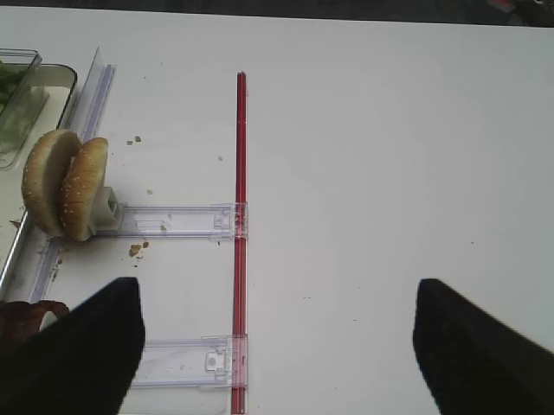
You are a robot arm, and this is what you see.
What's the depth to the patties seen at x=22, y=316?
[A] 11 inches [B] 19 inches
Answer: [A] 11 inches
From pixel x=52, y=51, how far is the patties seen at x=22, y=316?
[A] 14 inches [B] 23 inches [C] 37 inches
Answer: [A] 14 inches
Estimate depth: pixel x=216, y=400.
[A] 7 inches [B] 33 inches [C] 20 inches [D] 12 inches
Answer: [D] 12 inches
